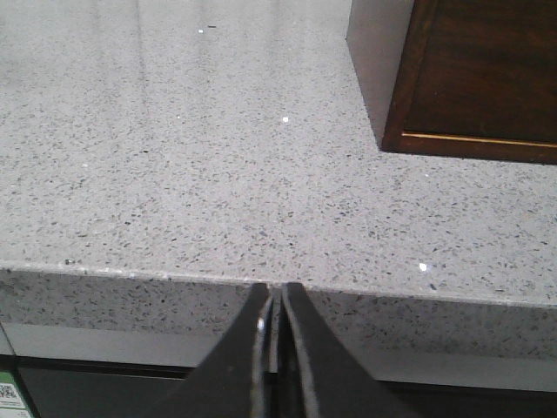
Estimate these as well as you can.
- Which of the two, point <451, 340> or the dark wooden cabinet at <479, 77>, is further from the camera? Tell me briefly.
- That would be the dark wooden cabinet at <479, 77>.
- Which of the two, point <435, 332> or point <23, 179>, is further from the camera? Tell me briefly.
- That would be point <23, 179>.
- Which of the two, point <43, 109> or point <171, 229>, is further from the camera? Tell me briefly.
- That would be point <43, 109>.
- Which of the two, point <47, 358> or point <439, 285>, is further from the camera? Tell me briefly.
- That would be point <47, 358>.
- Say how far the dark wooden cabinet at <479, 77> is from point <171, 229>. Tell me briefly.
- Approximately 19.1 cm.
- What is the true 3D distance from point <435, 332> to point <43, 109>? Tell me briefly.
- I get 28.9 cm.
